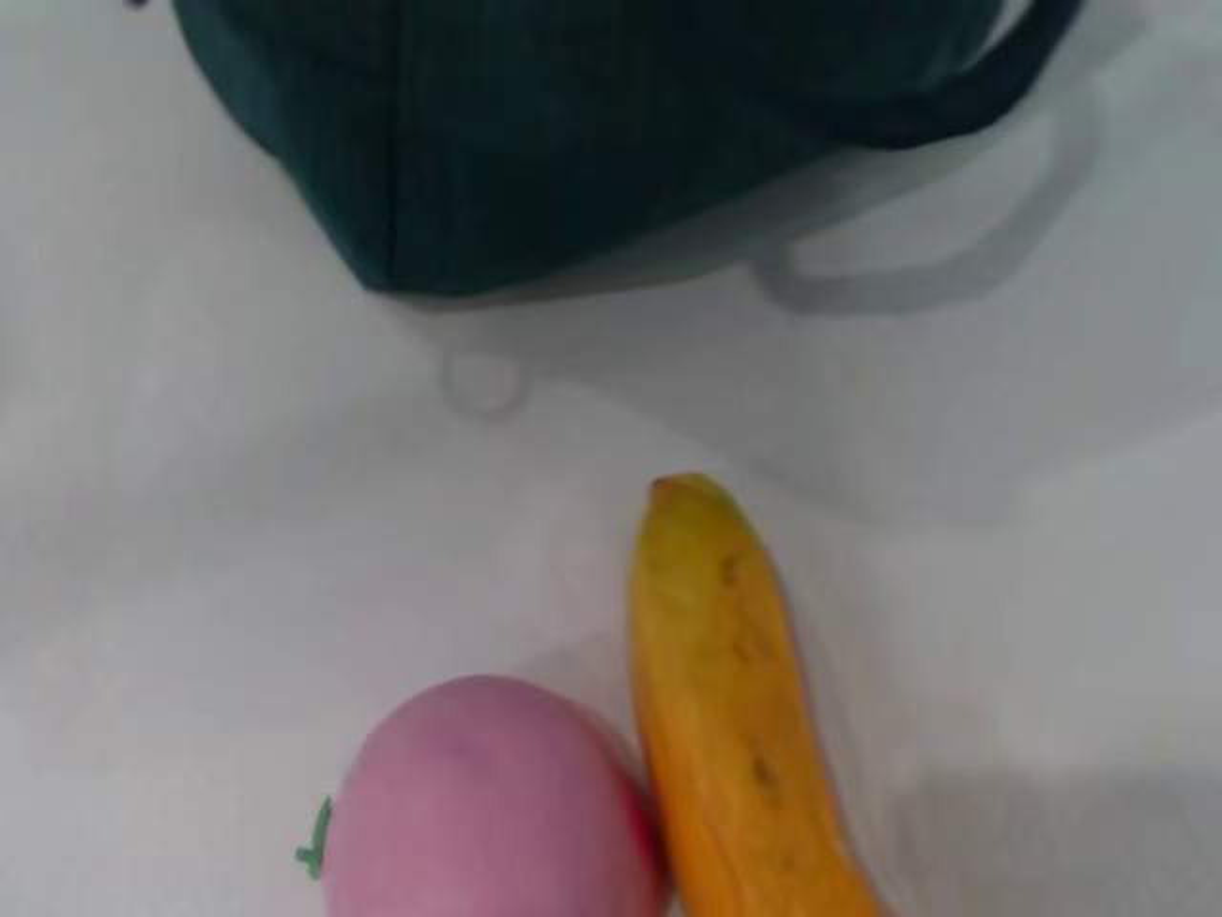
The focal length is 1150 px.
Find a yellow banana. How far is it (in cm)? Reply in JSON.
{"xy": [757, 841], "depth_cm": 22.4}
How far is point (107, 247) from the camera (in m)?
0.352
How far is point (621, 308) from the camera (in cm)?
34.3
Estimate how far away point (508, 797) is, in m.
0.219
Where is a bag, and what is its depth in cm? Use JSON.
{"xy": [472, 144], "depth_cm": 26.7}
